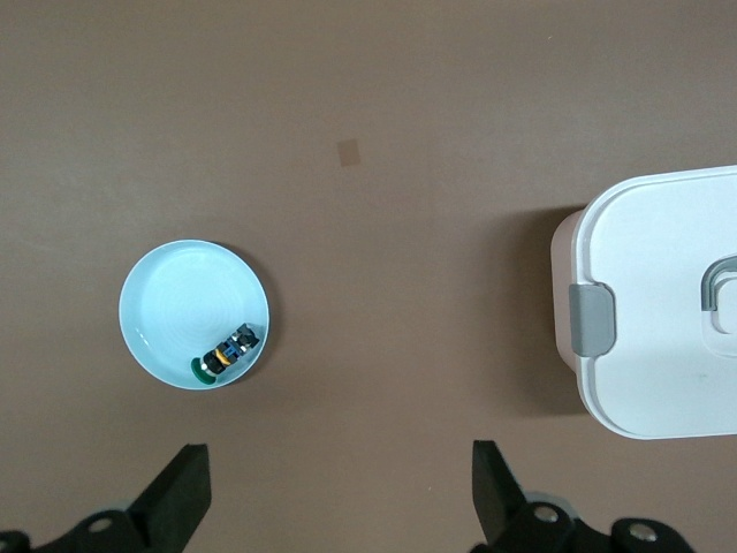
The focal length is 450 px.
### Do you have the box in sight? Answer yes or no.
Yes.

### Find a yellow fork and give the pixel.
I can't tell, because I don't see any yellow fork.

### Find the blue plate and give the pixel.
(174, 300)

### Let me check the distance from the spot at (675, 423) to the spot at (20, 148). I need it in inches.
30.5 inches.

